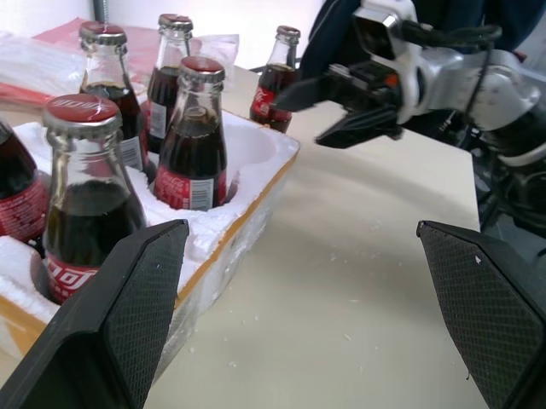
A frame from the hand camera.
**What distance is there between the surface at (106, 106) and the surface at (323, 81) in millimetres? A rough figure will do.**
~244 mm

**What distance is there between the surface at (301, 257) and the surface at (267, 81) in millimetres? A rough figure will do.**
~219 mm

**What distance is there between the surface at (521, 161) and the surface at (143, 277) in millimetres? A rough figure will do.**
~377 mm

